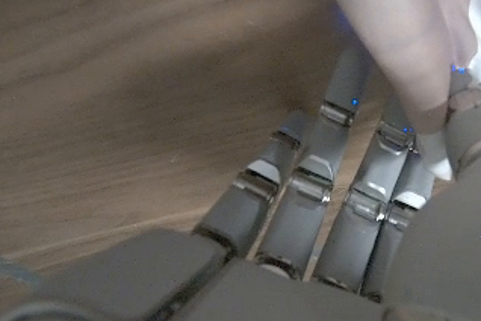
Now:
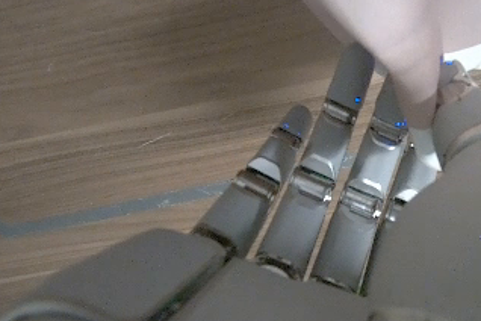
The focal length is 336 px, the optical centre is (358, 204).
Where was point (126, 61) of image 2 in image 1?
[253, 148]
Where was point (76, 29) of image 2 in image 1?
[210, 123]
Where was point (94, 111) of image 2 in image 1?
[207, 196]
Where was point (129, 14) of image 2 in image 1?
[269, 104]
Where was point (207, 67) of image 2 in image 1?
hidden
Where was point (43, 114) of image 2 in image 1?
[154, 202]
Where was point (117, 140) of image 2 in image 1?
hidden
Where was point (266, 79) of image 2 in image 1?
hidden
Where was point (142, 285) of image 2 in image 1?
on the gripper
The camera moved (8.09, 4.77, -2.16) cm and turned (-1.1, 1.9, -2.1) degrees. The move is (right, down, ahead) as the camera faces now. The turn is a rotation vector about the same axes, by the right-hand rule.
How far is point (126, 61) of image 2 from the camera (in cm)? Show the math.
In image 1: (253, 148)
Lens distortion: small, but non-square pixels can throw off triangulation
Depth ≈ 21.2 cm
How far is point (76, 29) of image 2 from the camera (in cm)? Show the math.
In image 1: (210, 123)
Lens distortion: small, but non-square pixels can throw off triangulation
Depth ≈ 19.4 cm
